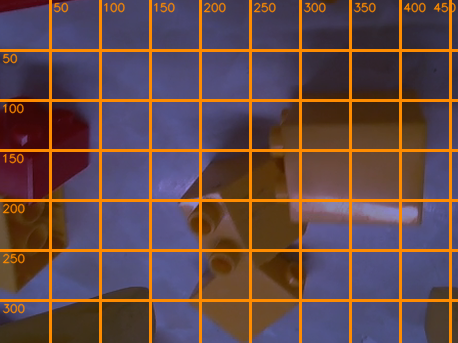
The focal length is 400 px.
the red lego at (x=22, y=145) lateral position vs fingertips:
90 millimeters to the left.
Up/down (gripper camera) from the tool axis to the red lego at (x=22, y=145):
Up.
